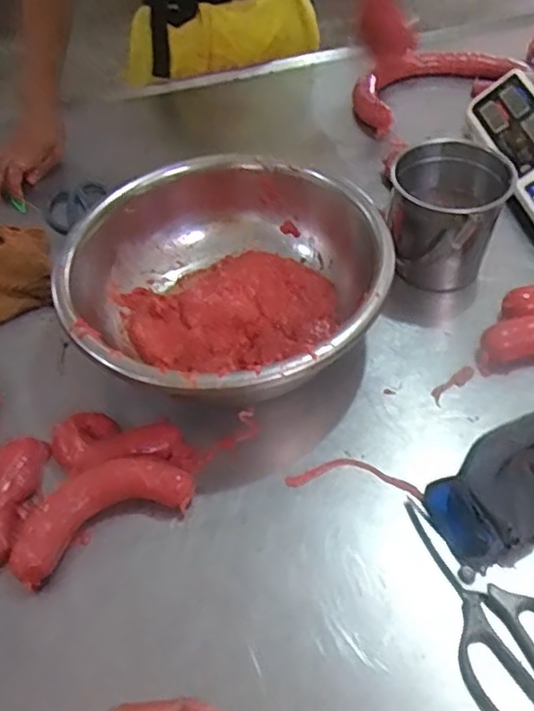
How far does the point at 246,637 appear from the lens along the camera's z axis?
21.11 inches

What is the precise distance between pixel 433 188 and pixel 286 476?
37.6 centimetres

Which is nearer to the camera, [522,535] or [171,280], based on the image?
[522,535]

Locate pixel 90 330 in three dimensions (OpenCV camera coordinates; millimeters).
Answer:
(-167, -24, 614)

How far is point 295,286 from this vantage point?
75.1cm

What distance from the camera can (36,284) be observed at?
0.81 meters

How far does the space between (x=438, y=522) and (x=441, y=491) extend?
3.1 centimetres

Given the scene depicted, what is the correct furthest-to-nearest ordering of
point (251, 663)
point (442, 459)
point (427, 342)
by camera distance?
point (427, 342) → point (442, 459) → point (251, 663)

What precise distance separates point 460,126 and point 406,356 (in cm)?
44.6

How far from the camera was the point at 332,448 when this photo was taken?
65.7 cm

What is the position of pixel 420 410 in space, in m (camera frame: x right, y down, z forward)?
(0.160, 0.057, 0.681)

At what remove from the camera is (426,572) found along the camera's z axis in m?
0.57

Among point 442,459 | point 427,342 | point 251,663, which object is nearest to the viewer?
point 251,663

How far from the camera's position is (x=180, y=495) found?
610 millimetres

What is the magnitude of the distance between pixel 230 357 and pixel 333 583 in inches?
9.65

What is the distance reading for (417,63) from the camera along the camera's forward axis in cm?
106.2

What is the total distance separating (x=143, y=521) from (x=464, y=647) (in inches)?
11.56

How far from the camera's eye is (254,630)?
53.9cm

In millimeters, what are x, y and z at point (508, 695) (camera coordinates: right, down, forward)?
(185, 260, 508)

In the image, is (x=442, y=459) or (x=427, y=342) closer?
(x=442, y=459)

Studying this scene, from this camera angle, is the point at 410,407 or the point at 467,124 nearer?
the point at 410,407

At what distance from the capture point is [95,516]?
60.3 cm

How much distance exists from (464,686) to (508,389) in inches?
11.49
